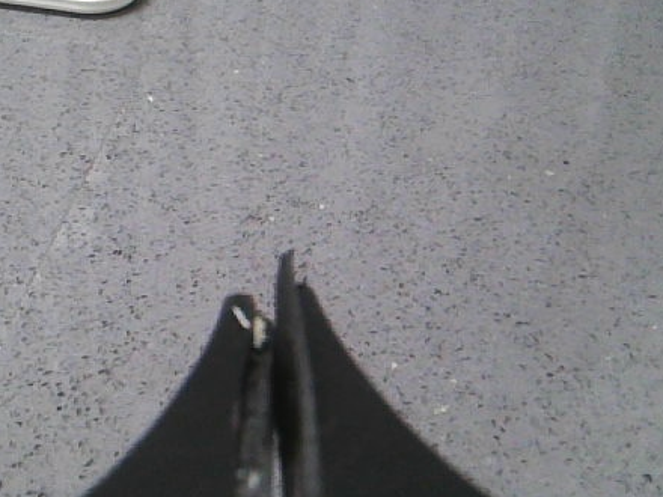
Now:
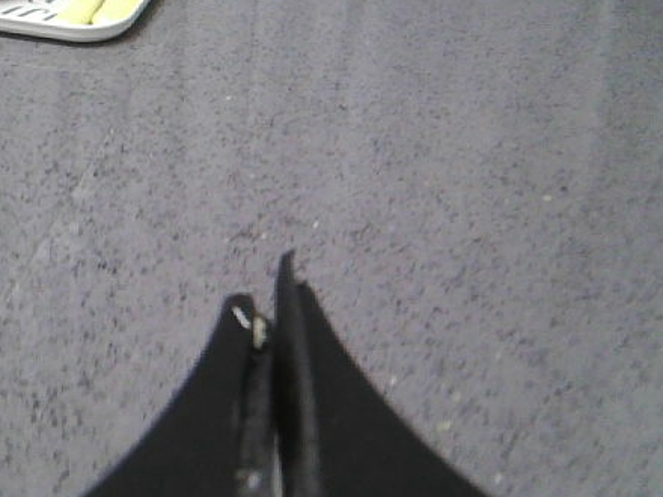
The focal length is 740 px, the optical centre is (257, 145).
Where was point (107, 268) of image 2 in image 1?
[123, 255]
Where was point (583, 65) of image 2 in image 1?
[593, 27]
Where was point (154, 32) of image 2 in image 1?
[162, 0]
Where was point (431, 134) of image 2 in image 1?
[437, 107]
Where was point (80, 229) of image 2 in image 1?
[96, 215]
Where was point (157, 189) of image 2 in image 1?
[168, 171]
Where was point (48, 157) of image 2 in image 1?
[63, 139]
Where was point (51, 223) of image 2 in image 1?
[68, 209]
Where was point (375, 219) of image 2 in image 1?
[380, 199]
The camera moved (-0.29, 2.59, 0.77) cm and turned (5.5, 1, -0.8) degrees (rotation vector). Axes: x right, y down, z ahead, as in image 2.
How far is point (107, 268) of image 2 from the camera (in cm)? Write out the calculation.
Same point in image 1: (123, 255)
Lens distortion: small
With the camera's turn undone = (123, 255) rotated by (-5.5, -1, 0.8) degrees = (105, 327)
Shift in y = 327 - 268 = 59 px
Pixels from centre = 327 - 145 = 182 px
Depth = (focal length · move down - pixels from centre · move ahead) / shift = (740 · 2.59 - 182 · 0.77) / 59 = (1916.6 - 140.14) / 59 = 1776.46 / 59 = 30.1 cm
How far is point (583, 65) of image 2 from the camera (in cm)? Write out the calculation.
Same point in image 1: (593, 27)
Lens distortion: small
With the camera's turn undone = (593, 27) rotated by (-5.5, -1, 0.8) degrees = (575, 104)
Shift in y = 104 - 65 = 39 px
Pixels from centre = 104 - 145 = -41 px
Depth = (focal length · move down - pixels from centre · move ahead) / shift = (740 · 2.59 - (-41) · 0.77) / 39 = (1916.6 - (-31.57)) / 39 = 1948.17 / 39 = 50.0 cm
